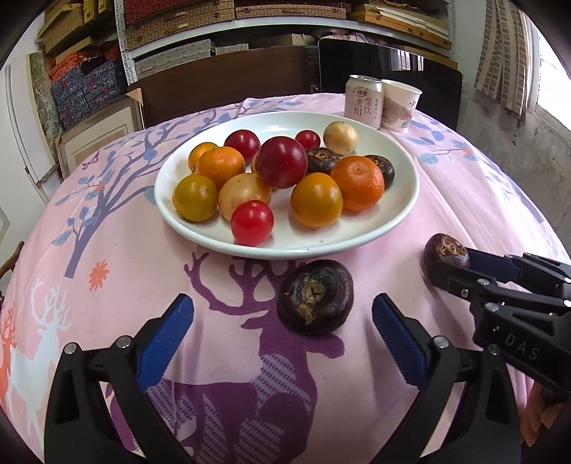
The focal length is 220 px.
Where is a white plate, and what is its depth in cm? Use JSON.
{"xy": [290, 240], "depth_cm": 15.8}
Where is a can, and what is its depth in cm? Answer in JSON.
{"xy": [363, 91], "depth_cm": 26.3}
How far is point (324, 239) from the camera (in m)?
0.158
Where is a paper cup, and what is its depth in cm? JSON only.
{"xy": [401, 97], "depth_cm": 26.0}
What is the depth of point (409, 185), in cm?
16.4
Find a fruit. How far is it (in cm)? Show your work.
Pixel: (316, 200)
Edge pixels: (300, 181), (332, 223)
Span in pixels = √((332 - 300)² + (223 - 181)²) = 53 px
Physical span ≈ 3.7 cm
Depth = focal length × physical span / span in pixels = 220 × 3.7 / 53 = 15.4 cm
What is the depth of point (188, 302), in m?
0.106
